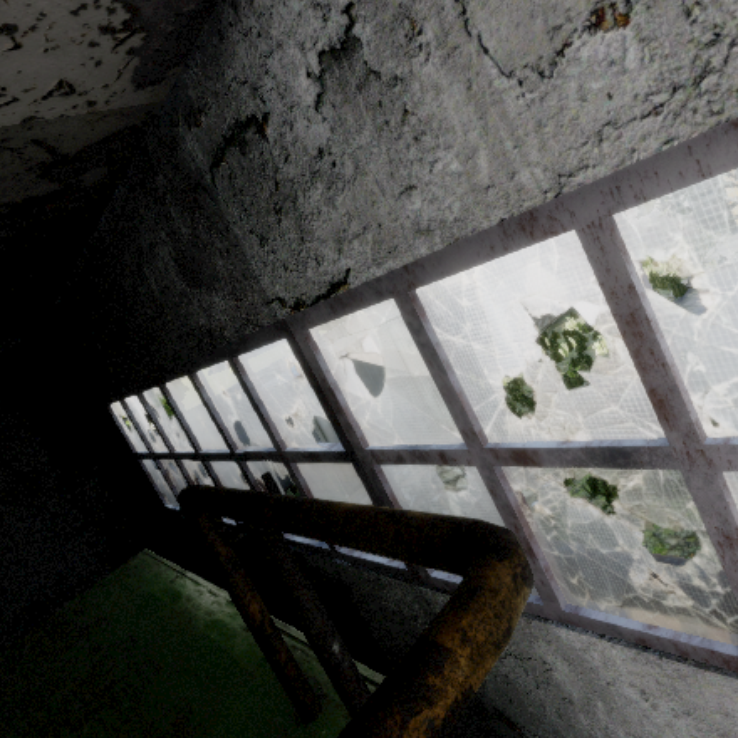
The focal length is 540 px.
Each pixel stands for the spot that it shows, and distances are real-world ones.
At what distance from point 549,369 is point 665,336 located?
1358 centimetres

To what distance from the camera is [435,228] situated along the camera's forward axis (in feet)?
8.59

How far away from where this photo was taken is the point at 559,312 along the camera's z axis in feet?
68.5

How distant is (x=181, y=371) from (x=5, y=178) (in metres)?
2.95

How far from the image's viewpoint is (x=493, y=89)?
202cm

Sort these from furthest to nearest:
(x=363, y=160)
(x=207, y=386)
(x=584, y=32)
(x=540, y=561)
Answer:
(x=207, y=386) > (x=540, y=561) > (x=363, y=160) > (x=584, y=32)

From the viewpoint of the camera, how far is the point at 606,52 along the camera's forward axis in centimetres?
166

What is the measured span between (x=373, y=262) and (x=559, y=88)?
4.86 feet

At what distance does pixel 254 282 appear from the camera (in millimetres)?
4235

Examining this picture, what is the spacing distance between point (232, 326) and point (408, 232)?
102 inches

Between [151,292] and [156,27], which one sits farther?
[151,292]

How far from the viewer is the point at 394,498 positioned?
4437mm

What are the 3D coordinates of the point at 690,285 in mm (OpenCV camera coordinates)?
(10459, -2719, 16340)

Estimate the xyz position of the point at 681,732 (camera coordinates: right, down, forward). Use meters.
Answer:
(1.80, 2.05, 3.13)

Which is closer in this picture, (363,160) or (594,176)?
(594,176)

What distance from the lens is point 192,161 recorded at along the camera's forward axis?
13.3ft

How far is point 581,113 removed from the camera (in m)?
1.83

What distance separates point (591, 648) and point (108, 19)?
448cm

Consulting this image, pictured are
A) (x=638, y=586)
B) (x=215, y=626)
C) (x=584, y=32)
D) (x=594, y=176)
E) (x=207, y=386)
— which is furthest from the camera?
(x=207, y=386)

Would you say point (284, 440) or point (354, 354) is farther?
point (354, 354)

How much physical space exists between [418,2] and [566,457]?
89.0 inches

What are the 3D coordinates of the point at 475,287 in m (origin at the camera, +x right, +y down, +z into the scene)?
(3.62, -2.79, 17.58)

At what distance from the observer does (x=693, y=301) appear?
49.8ft
